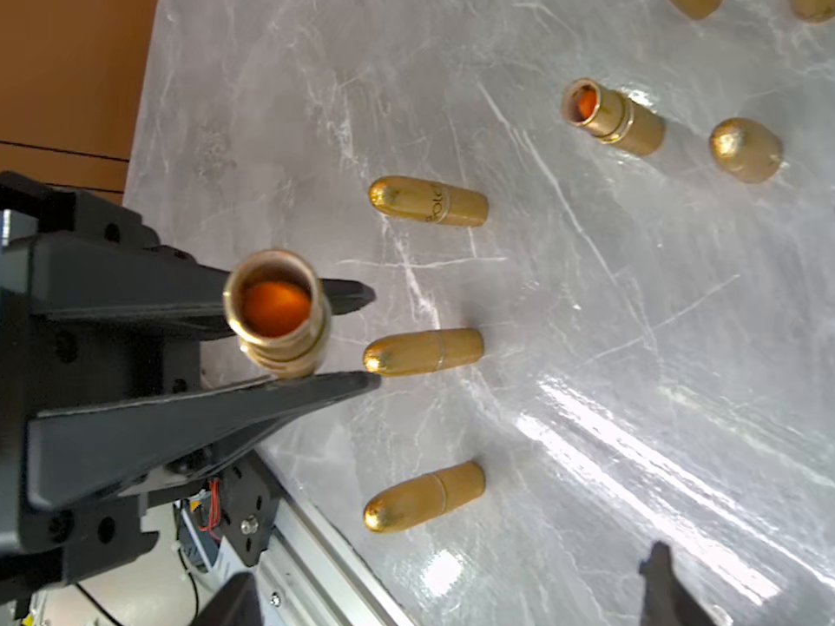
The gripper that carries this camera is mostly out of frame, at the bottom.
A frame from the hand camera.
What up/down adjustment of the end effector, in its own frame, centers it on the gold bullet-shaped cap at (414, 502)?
12.1cm down
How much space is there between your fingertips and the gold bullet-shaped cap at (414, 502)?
approx. 18.1cm
